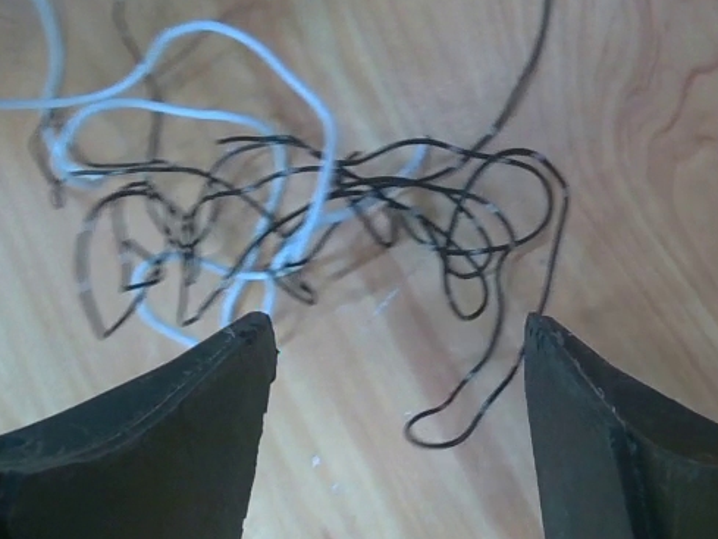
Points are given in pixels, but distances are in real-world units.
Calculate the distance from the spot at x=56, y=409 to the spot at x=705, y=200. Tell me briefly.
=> 25.7 centimetres or so.
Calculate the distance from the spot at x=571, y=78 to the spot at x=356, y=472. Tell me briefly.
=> 13.9 centimetres or so.
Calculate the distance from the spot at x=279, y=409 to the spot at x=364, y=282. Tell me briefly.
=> 5.7 centimetres or so.
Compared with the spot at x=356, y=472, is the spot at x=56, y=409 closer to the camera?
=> no
